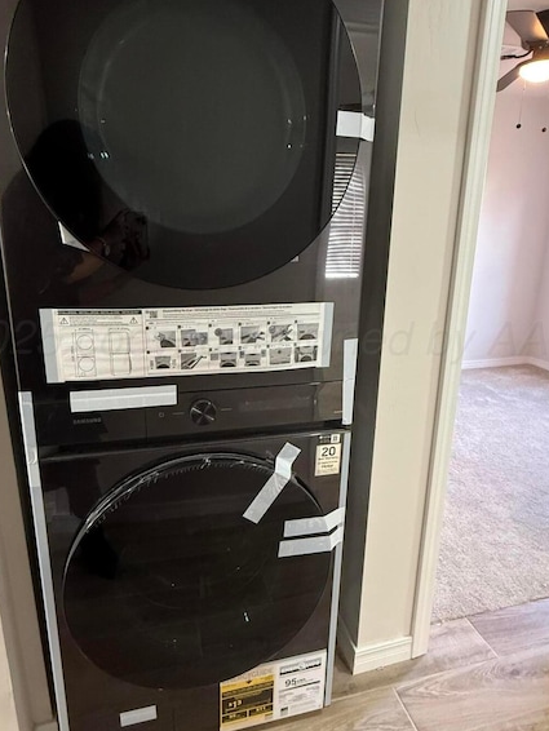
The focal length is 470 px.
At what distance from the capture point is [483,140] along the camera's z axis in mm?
1051

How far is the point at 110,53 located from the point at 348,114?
42 cm

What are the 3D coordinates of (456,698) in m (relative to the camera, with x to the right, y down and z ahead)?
(0.51, 0.93, 1.40)

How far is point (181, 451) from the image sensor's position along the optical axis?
37.0 inches

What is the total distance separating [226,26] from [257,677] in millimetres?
1398

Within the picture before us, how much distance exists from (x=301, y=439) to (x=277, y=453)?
0.06 m

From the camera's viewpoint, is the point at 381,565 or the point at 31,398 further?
the point at 381,565

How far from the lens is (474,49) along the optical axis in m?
1.00

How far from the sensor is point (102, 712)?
1.10 metres

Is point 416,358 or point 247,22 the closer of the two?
point 247,22

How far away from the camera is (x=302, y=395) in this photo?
996 mm

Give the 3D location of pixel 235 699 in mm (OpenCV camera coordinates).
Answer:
(-100, 818, 1200)

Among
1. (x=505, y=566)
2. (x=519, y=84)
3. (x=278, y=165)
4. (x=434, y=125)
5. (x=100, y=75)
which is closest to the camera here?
(x=100, y=75)

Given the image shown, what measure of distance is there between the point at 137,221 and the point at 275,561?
784 millimetres

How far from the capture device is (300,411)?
101cm

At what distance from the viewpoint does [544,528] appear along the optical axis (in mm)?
2174

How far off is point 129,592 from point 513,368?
14.6 ft

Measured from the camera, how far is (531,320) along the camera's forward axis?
15.4 ft

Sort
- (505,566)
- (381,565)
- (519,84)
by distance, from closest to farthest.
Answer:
(381,565) → (505,566) → (519,84)

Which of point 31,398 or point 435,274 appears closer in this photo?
point 31,398

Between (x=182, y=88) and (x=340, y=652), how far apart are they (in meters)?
1.60

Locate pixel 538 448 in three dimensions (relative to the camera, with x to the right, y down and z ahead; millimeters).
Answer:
(1572, 490, 2935)

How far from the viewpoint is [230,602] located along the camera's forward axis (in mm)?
1085
